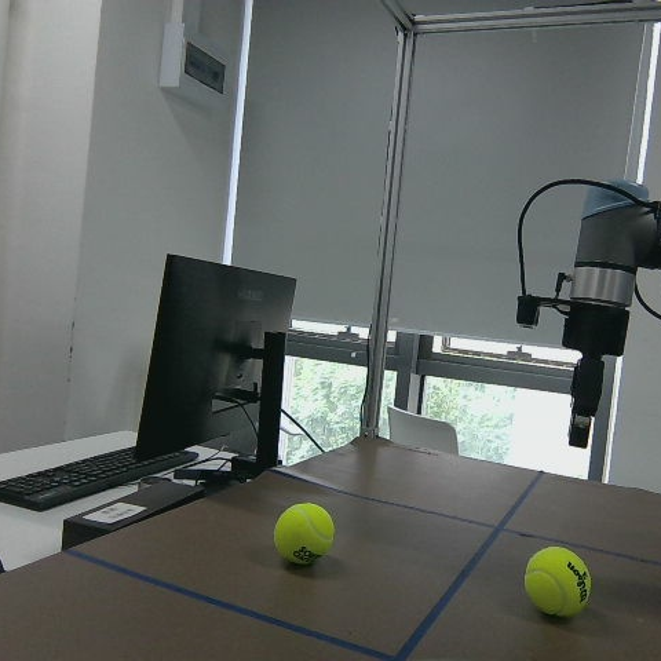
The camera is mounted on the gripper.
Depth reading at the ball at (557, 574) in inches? 25.9
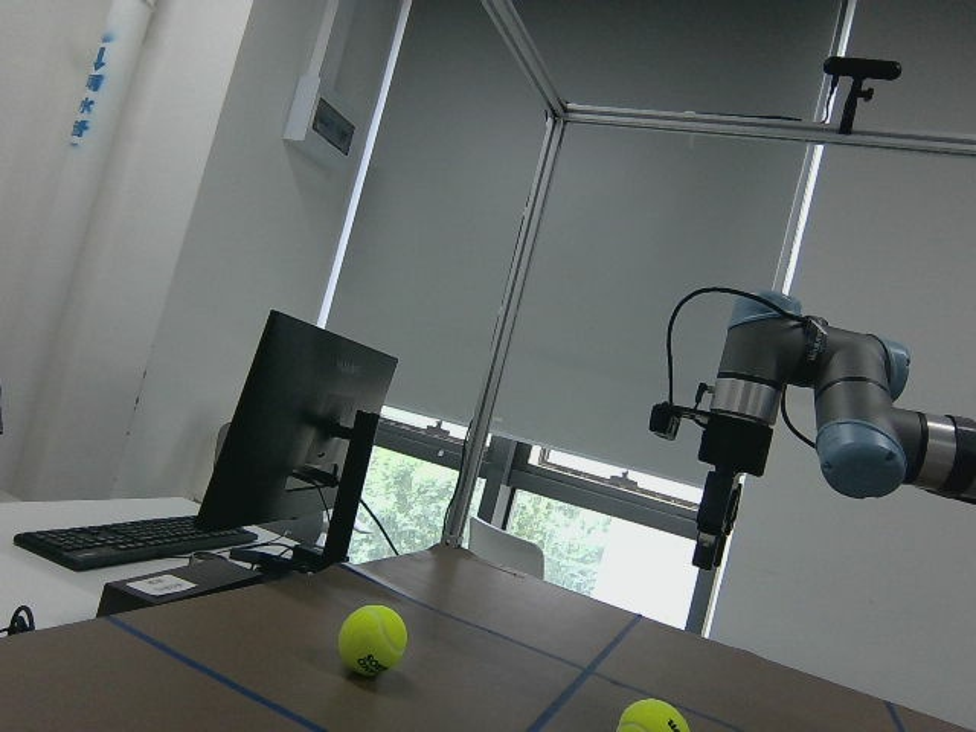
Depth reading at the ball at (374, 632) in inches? 27.7
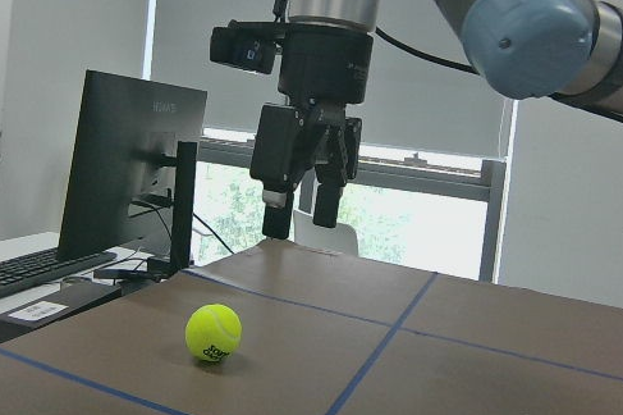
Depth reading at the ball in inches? 28.3
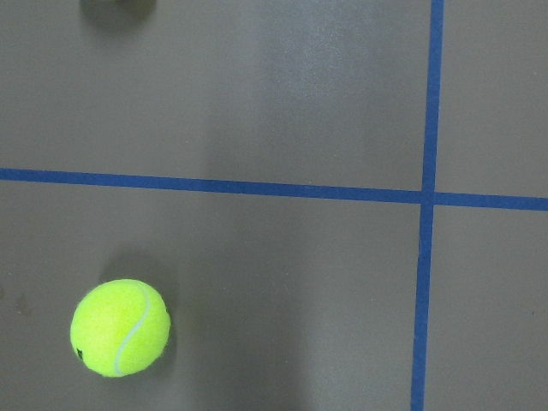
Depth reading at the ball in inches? 10.5
